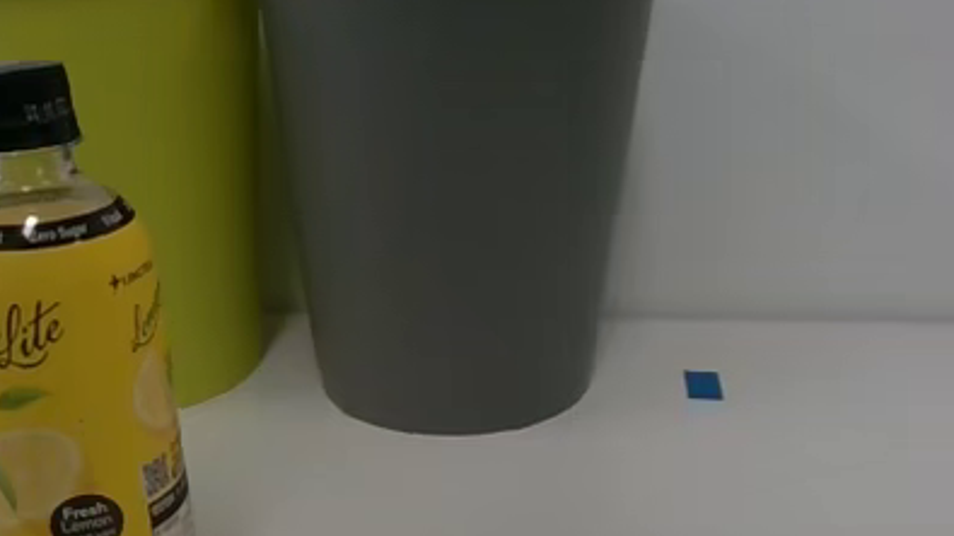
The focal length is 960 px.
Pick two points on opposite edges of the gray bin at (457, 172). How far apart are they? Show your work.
True size ≈ 16.2 cm
Opposite edges: (293, 199), (619, 189)
Size in pixels = √((619 − 293)² + (199 − 189)²) = 326 px
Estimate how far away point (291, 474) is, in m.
0.460
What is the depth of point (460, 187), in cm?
42.6
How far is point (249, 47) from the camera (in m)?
0.499
